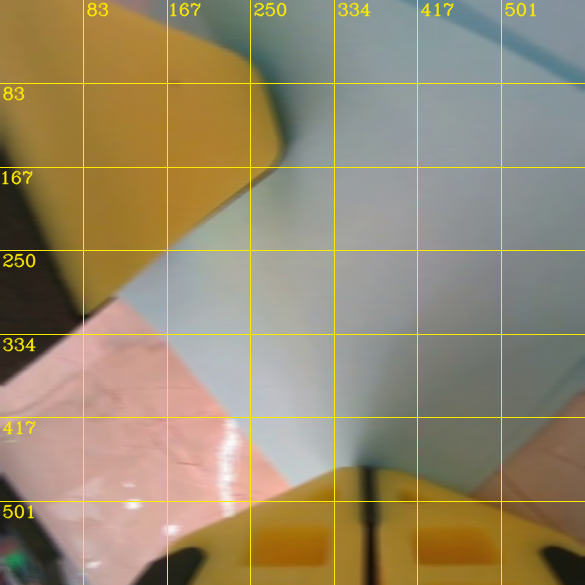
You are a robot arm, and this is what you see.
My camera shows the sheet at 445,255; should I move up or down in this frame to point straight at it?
Up
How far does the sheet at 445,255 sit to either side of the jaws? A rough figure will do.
0.01 m right
